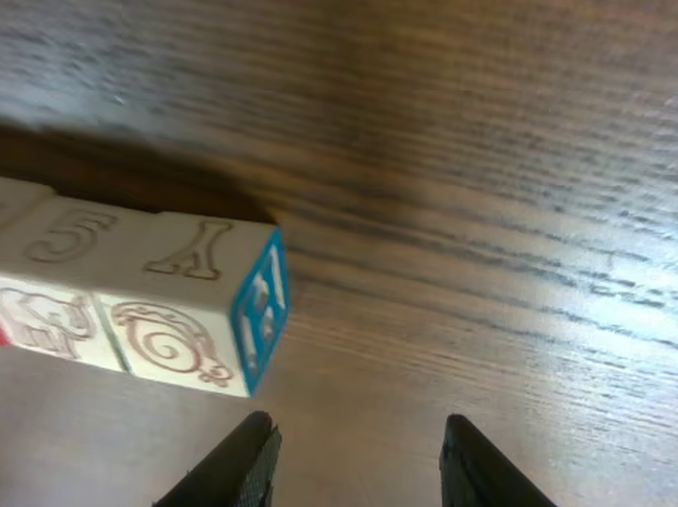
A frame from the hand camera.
1. I need the distance from the fingertips to the block located at <192, 294>. Use cm. Leave out the unit.
4.3
